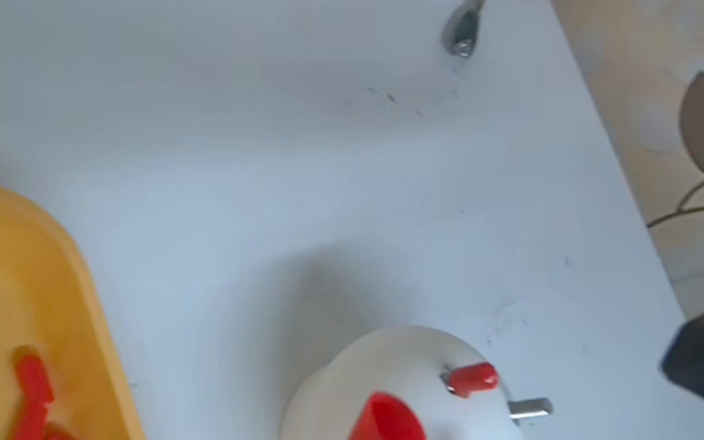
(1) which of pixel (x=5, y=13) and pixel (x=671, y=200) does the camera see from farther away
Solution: pixel (x=671, y=200)
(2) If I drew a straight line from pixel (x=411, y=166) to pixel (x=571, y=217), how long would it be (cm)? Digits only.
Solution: 20.6
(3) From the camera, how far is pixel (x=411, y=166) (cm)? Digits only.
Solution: 48.1
